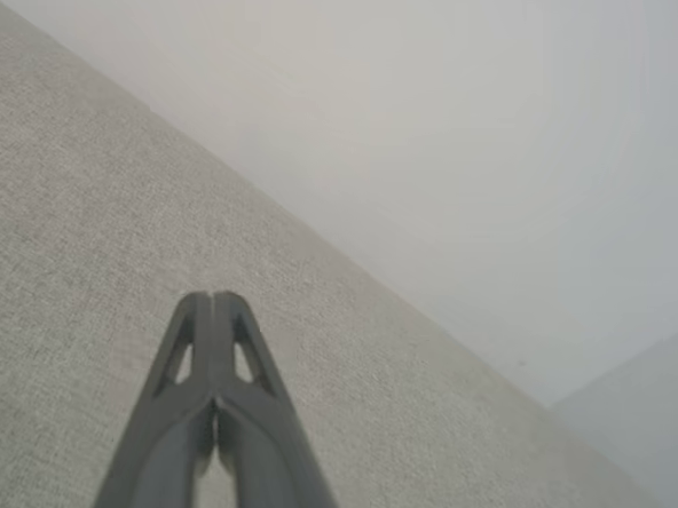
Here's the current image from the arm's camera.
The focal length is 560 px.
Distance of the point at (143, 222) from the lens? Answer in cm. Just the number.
28.6
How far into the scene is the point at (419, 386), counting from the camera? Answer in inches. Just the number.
14.4
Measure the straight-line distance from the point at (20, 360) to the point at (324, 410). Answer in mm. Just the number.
151
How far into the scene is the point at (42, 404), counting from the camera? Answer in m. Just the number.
0.185
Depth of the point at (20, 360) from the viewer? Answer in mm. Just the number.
187
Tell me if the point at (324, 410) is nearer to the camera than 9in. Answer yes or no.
No
